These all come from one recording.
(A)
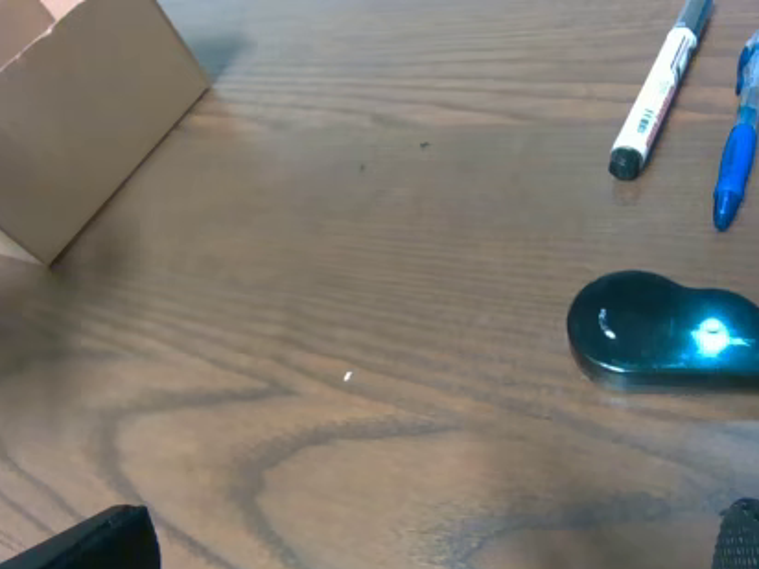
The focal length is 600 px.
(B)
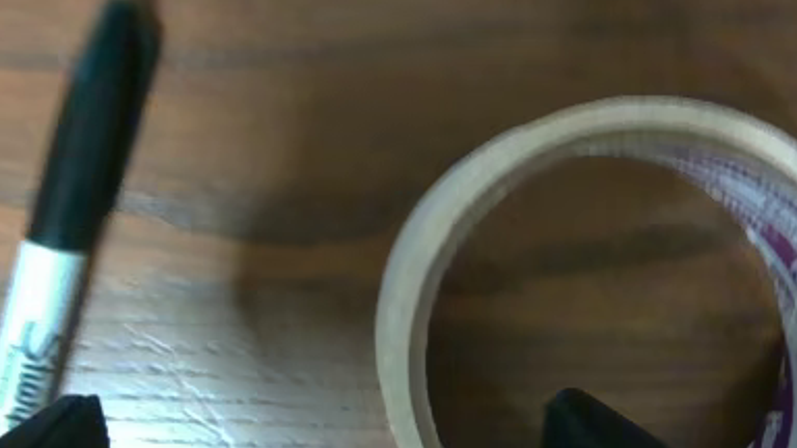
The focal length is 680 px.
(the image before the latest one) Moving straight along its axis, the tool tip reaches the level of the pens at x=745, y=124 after 207 mm.
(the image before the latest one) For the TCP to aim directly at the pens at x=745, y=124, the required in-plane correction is 139 mm to the right and 44 mm up.
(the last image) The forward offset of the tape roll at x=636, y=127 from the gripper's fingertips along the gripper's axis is 37 mm.
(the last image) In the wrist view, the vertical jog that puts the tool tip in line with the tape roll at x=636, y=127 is 35 mm up.
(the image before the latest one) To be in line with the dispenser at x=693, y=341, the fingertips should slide 90 mm to the right.
